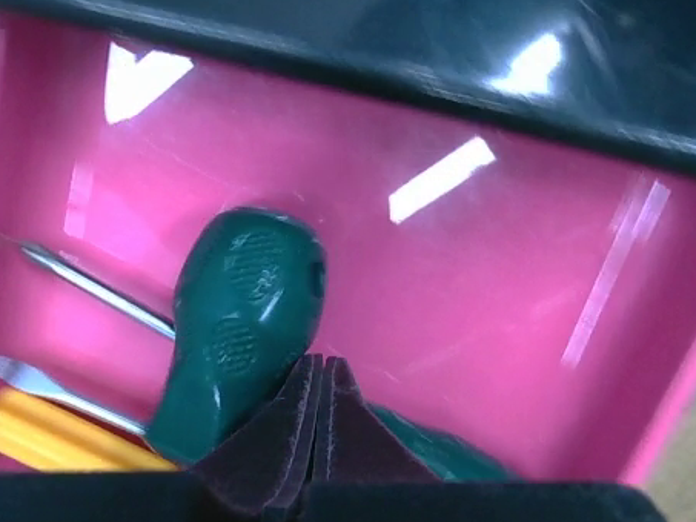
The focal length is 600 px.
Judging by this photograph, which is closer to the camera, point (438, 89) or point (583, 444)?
point (438, 89)

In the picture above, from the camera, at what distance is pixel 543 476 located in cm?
17.3

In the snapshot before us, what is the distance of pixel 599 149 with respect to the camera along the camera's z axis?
0.343 feet

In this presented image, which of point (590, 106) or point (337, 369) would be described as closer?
point (590, 106)

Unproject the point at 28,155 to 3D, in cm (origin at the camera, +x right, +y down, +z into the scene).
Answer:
(-7.2, -2.3, 13.6)

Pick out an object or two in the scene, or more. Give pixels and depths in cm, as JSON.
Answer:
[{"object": "drawer", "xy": [532, 272], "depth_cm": 16.0}, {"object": "green-handled screwdriver", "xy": [241, 321], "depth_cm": 12.6}]

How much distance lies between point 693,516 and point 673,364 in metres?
0.21

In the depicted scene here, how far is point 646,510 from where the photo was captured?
31 mm

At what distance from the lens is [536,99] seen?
0.10m

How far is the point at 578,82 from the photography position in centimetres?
10.2

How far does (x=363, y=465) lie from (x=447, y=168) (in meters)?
0.09

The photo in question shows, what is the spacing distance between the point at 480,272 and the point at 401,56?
7.5 centimetres

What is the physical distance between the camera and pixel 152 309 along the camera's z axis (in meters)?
0.15

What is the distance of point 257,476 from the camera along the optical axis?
75 mm

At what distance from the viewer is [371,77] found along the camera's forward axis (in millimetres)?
99

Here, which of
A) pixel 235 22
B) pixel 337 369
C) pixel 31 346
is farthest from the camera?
pixel 31 346

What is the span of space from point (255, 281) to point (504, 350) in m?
0.07

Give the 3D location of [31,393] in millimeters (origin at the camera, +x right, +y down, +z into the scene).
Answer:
(-82, 35, 154)
